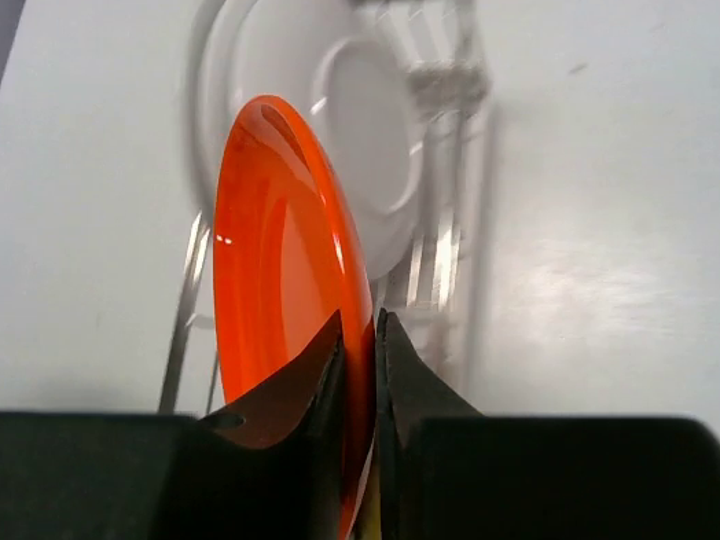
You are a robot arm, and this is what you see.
What's the distance to the spot at pixel 388,287 from the camera position?
A: 465 millimeters B: 931 millimeters
A: 465 millimeters
distance camera the spot at pixel 290,144
A: 171 millimeters B: 101 millimeters
A: 171 millimeters
How far is it from the spot at pixel 474,471 over to the spot at pixel 430,323?
A: 210 millimeters B: 52 millimeters C: 104 millimeters D: 422 millimeters
D: 422 millimeters
Distance, the spot at pixel 271,150 to the spot at pixel 337,478?
A: 121 millimeters B: 51 millimeters C: 78 millimeters
A: 121 millimeters
How far is the spot at pixel 430,323 beyond the spot at pixel 337,478 as seen from the camera?
A: 352 millimeters B: 532 millimeters
A: 352 millimeters
Of the spot at pixel 474,471 and the spot at pixel 271,150, which sits deeper in the scene?
A: the spot at pixel 474,471 B: the spot at pixel 271,150
B: the spot at pixel 271,150
For this image, determine the depth of the spot at pixel 62,76.
A: 349 millimeters B: 178 millimeters C: 685 millimeters
C: 685 millimeters
Give me the direct distance from the spot at pixel 290,144 to the spot at pixel 62,76.
A: 405 millimeters B: 1053 millimeters C: 653 millimeters D: 251 millimeters
C: 653 millimeters
